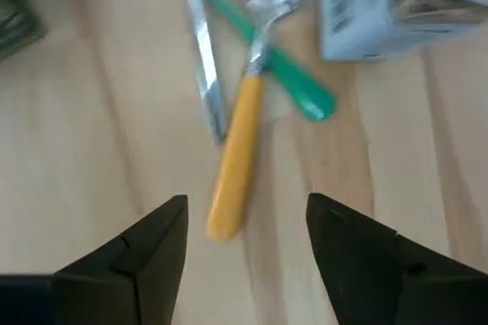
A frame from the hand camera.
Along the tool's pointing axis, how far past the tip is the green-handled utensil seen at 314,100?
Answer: About 8.8 cm along the axis.
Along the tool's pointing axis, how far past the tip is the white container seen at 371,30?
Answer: About 4.2 cm along the axis.
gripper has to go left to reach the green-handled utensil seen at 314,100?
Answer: no
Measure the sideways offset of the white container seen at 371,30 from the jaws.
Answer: Looks like 5.1 cm right.
